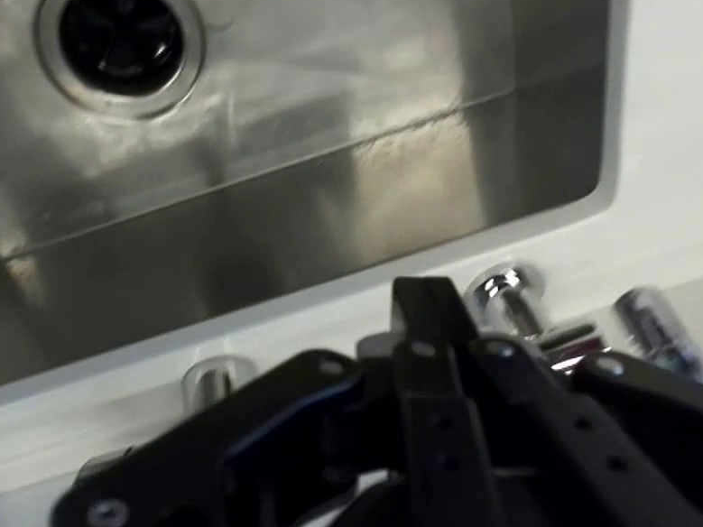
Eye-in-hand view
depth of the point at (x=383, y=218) 50.1 centimeters
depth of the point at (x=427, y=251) 45.7 centimeters
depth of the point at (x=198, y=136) 52.7 centimeters
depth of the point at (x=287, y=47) 49.4 centimeters
